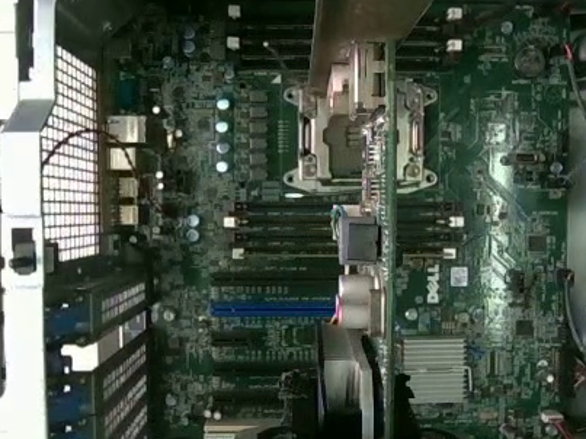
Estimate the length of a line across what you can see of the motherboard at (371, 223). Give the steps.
Physical span ~ 30.2 cm
Endpoints: (118, 226), (565, 221)
Span in pixels = sqrt((565 - 118)**2 + (226 - 221)**2) = 447 px
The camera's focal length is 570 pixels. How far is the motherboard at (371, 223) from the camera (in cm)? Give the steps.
Distance = focal length * physical span / span in pixels = 570 * 30.2 / 447 = 38.5 cm
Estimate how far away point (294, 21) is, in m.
0.382
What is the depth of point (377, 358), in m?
0.131
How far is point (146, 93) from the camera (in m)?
0.384
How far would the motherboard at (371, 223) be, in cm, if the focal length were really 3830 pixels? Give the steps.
Distance = focal length * physical span / span in pixels = 3830 * 30.2 / 447 = 258.8 cm
